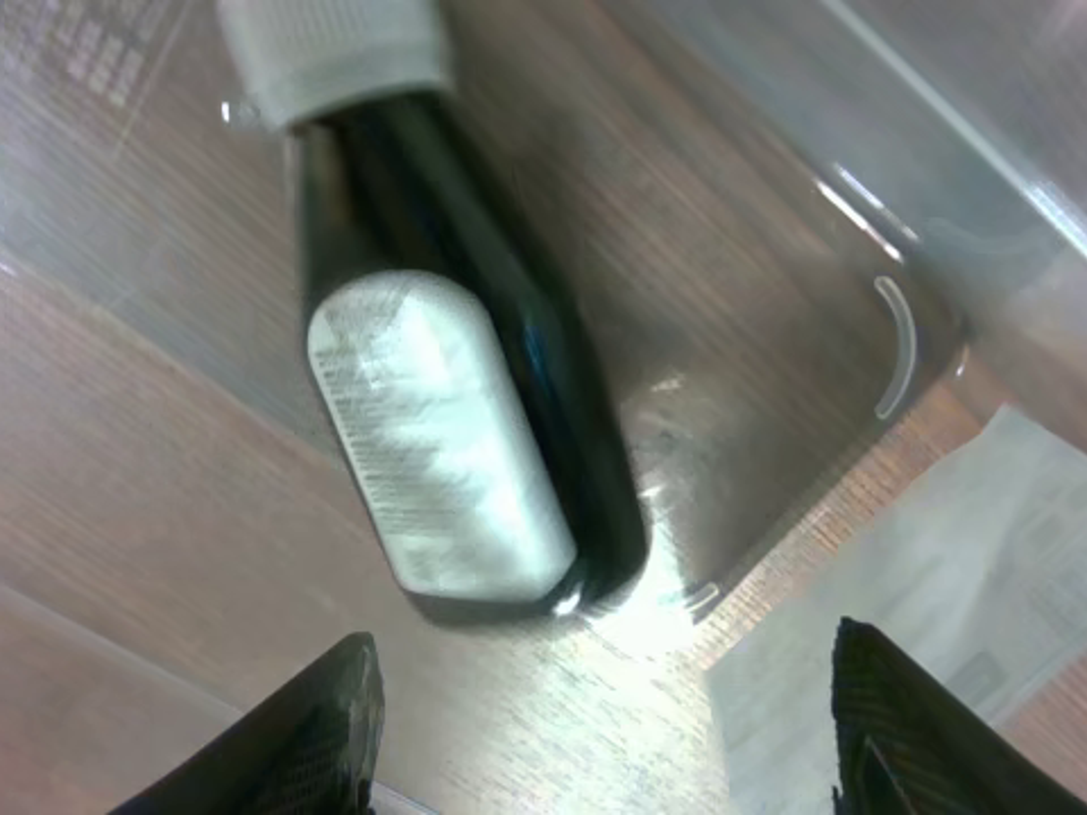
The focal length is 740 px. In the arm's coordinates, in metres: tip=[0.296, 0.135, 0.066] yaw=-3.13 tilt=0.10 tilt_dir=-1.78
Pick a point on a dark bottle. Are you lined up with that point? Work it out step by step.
Dark bottle: pixel (451, 354)
Spot straight below the gripper: (573, 543)
Error right in the picture ≈ -0.020 m
Error up in the picture ≈ 0.032 m
Picture right, in the arm's axes = (cos(yaw), sin(yaw)) = (cos(-3.13), sin(-3.13)) = (-1.000, -0.012)
Picture up, in the arm's axes = (-sin(yaw), cos(yaw)) = (0.012, -1.000)
Move = error right × picture right + error up × picture up = -0.020 × (-1.000, -0.012) + 0.032 × (0.012, -1.000) = (0.020, -0.032) m
Target = tip + move = (0.296, 0.135) + (0.020, -0.032) = (0.316, 0.103) m
Length of the move = √(0.020² + (-0.032)²) = 0.038 m
Lined up (within 0.02 m)? 0.038 ≥ 0.02, so no
